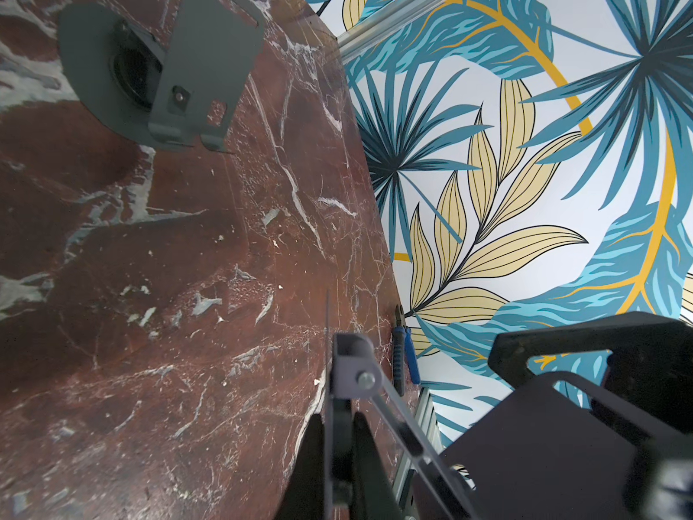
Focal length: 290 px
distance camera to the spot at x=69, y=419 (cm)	12.8
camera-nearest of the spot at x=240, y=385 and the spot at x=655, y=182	spot at x=240, y=385
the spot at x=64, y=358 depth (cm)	13.1
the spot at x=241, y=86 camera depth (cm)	19.4
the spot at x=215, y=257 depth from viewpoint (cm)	21.8
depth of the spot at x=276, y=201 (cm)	30.1
